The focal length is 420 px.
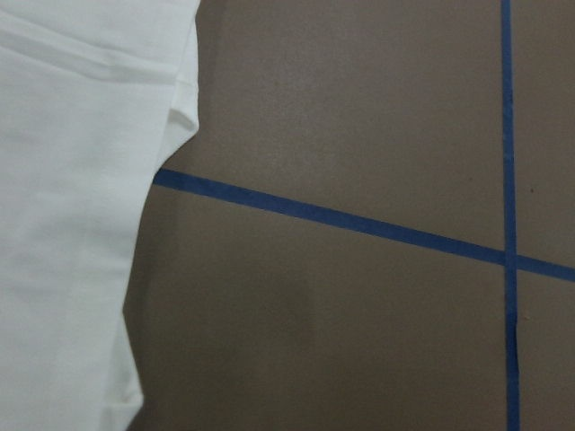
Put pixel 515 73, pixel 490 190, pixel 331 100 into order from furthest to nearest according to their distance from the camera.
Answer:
pixel 515 73 > pixel 490 190 > pixel 331 100

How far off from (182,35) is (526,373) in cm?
30.0

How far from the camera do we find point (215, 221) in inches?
8.86

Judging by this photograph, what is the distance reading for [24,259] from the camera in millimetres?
189

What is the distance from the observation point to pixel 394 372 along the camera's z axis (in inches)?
9.29

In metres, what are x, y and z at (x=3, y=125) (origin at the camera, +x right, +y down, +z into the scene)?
(-0.139, -0.043, 0.201)

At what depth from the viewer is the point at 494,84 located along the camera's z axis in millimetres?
323

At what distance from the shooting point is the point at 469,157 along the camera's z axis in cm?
29.6

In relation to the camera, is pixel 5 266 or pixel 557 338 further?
pixel 557 338

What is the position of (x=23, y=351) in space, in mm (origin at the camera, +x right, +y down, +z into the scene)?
(-115, 60, 180)

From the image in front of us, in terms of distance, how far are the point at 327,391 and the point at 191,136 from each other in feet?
0.517

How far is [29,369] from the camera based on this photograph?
179 millimetres

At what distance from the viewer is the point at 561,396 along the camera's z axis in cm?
26.8

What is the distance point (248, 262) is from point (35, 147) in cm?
12.0

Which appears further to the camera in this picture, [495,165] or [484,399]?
[495,165]

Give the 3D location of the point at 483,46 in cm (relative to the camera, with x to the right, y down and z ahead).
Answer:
(15.6, -13.4, 33.1)

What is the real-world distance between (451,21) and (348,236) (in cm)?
20.4

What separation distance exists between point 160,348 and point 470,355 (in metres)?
0.183

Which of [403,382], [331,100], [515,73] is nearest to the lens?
[403,382]

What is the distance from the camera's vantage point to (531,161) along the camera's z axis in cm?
31.4

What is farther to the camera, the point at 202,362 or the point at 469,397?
the point at 469,397

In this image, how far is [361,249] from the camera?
0.818ft

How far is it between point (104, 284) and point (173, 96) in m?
0.108
